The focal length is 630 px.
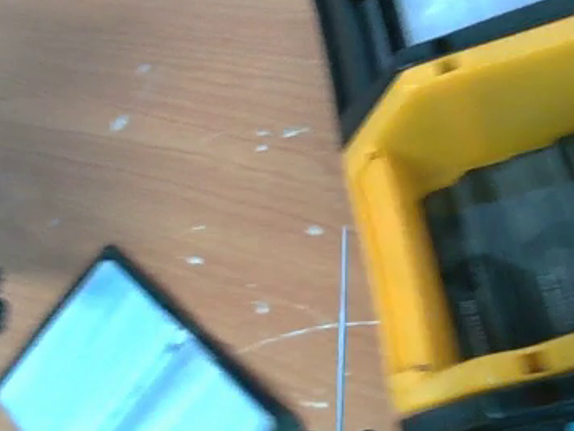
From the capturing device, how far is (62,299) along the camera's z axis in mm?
362

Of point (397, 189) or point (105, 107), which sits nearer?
point (397, 189)

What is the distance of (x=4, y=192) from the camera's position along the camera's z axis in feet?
1.344

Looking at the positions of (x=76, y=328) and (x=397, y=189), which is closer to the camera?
(x=397, y=189)

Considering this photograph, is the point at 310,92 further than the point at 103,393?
Yes

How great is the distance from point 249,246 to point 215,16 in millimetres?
153

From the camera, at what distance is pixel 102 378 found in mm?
323

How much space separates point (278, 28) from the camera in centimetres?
37.5

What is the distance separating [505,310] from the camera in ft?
0.858

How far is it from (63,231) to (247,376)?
0.150m

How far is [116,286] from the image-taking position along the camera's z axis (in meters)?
0.339

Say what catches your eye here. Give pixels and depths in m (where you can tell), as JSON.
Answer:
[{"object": "black-and-yellow tray", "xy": [376, 260], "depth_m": 0.253}, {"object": "credit card", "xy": [341, 341]}]

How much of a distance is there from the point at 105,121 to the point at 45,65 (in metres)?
0.075

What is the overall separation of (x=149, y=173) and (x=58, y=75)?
11.2cm

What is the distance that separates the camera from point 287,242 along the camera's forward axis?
1.066 feet

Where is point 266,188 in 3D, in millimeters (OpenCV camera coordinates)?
(-10, -14, 341)

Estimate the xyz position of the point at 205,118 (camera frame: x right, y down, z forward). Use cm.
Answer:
(-4.6, -5.6, 37.2)

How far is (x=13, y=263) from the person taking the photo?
387 mm
